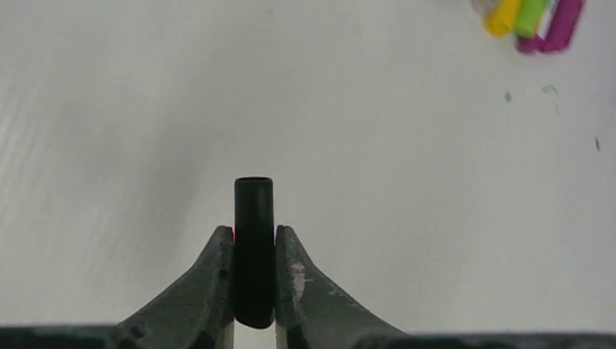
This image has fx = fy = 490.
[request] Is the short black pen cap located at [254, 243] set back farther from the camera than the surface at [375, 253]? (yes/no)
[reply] no
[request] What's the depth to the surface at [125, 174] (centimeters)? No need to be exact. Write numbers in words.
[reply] nineteen centimetres
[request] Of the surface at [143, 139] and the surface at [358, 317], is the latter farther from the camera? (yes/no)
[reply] no
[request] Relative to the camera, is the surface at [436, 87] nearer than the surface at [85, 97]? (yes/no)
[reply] no
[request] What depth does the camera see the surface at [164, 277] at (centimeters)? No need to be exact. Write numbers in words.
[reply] twenty centimetres
